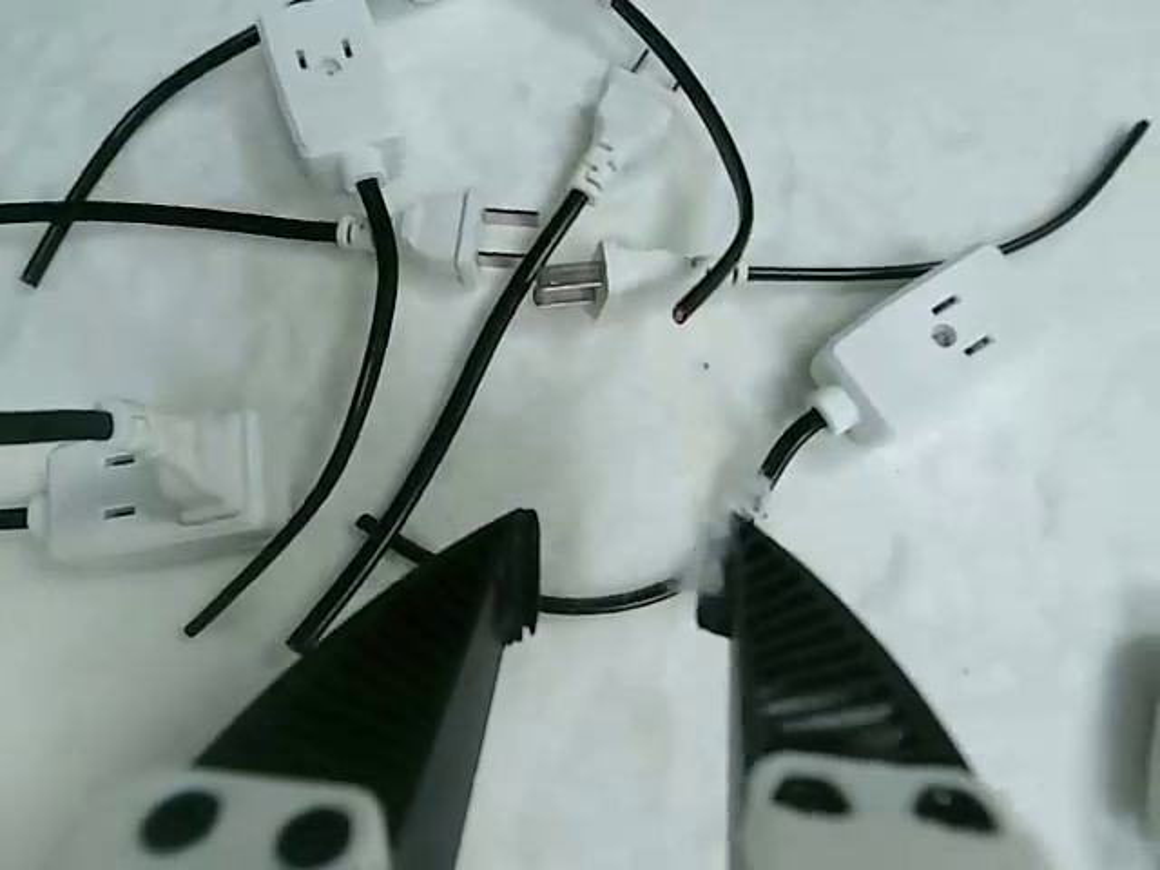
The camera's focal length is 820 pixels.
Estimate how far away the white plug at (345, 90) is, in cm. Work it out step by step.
Actual size ≈ 2.8 cm
Edge pixels: (283, 110), (389, 77)
Size in pixels = √((389 - 283)² + (110 - 77)²) = 111 px
Distance = focal length · actual size / size in pixels = 820 · 2.8 / 111 = 20.7 cm
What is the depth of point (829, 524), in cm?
19.5
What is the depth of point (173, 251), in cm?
21.9
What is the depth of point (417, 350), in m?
0.209
